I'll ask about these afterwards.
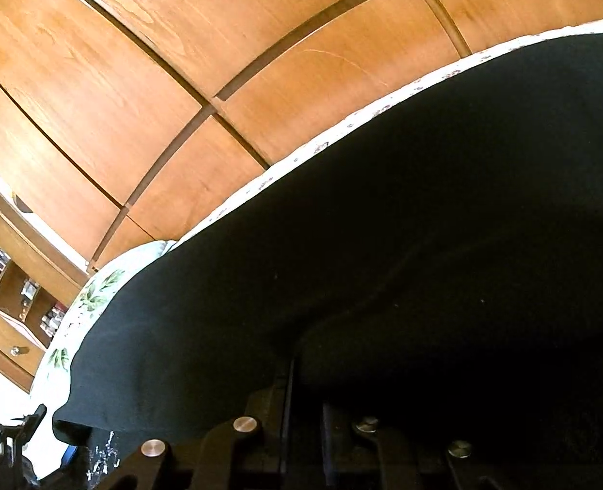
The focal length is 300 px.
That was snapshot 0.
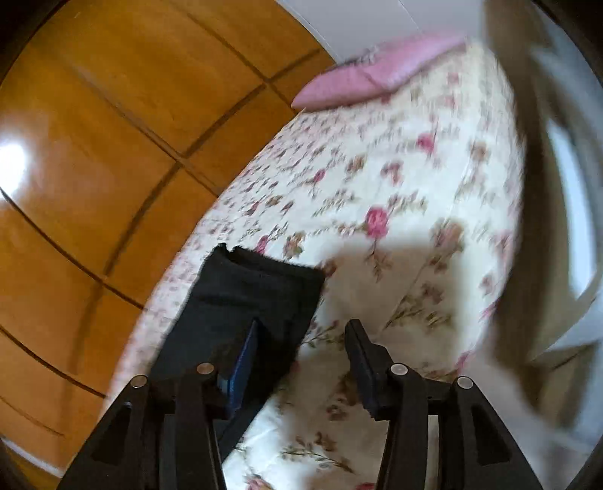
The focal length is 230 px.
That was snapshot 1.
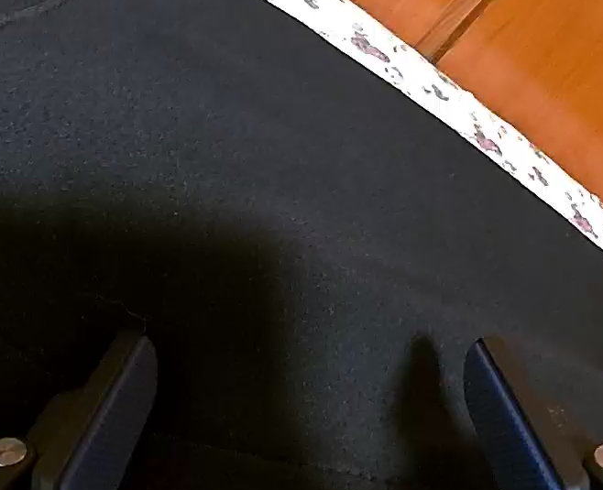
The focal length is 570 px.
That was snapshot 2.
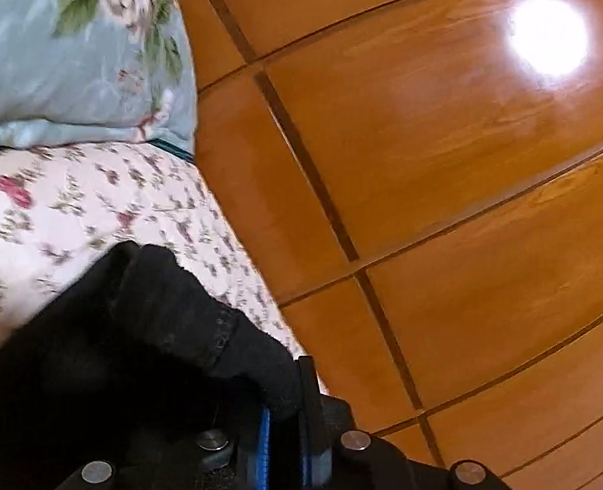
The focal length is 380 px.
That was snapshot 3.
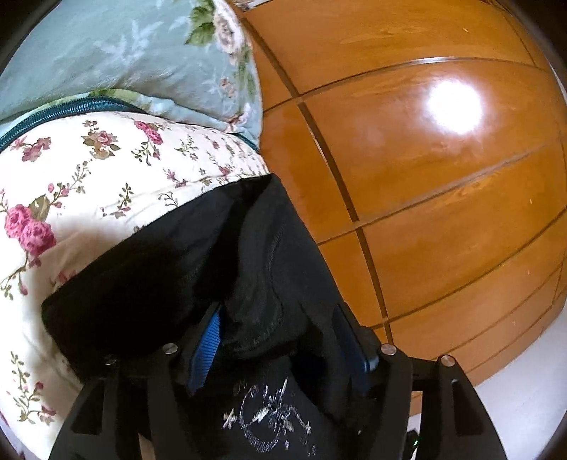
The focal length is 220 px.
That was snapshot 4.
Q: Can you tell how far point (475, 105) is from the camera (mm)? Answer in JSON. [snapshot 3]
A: {"value_mm": 558}
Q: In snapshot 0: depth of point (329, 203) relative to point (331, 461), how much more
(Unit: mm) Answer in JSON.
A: {"value_mm": 98}
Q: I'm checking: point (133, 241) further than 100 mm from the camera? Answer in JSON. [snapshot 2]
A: {"value": true}
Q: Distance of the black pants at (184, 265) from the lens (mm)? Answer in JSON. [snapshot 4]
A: {"value_mm": 125}
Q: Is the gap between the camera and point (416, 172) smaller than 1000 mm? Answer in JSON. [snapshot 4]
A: {"value": true}
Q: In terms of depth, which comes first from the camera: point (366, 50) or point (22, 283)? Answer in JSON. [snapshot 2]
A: {"value": "point (22, 283)"}
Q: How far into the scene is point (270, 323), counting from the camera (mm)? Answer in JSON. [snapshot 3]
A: {"value_mm": 535}
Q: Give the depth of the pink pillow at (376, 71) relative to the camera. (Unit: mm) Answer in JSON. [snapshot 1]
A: {"value_mm": 287}
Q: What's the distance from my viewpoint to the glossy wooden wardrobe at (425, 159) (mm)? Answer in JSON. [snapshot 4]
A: {"value_mm": 465}
